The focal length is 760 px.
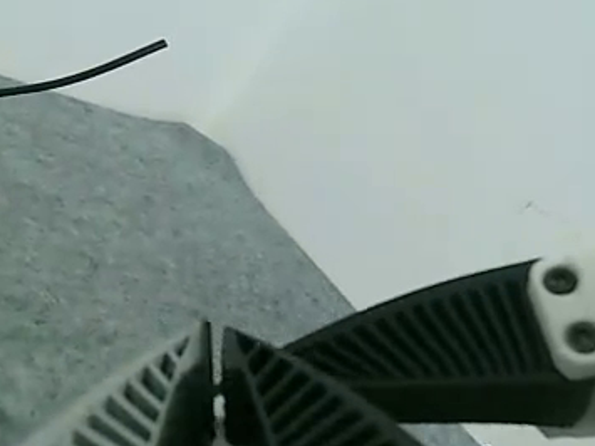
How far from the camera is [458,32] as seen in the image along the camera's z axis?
546 millimetres

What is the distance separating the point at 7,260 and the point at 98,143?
0.332ft

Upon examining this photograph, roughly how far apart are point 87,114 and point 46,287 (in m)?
0.115

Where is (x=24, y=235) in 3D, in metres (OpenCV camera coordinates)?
(-0.104, 0.005, 0.286)

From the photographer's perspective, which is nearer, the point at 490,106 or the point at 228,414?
the point at 228,414

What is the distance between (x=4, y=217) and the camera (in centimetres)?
28.3

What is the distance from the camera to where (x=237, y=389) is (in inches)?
4.34

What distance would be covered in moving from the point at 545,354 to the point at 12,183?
0.764ft

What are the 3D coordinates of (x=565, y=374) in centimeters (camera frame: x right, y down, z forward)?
(4.2, 2.4, 12.3)

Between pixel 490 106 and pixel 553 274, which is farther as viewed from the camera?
pixel 490 106

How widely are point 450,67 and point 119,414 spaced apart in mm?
492

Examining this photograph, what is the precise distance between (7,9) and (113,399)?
1.025 feet

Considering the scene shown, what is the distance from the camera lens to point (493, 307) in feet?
0.421

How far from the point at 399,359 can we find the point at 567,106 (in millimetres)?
442

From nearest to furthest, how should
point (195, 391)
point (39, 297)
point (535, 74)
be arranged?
1. point (195, 391)
2. point (39, 297)
3. point (535, 74)

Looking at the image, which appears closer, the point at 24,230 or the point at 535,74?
the point at 24,230

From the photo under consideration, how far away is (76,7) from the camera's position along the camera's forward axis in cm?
41.6

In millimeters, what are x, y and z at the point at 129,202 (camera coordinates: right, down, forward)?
(-78, -10, 353)

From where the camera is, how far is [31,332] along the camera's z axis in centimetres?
26.3

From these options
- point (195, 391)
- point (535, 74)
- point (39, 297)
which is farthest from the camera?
point (535, 74)

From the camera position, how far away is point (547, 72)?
528mm

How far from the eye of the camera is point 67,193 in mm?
321

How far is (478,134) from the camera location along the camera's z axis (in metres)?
0.551
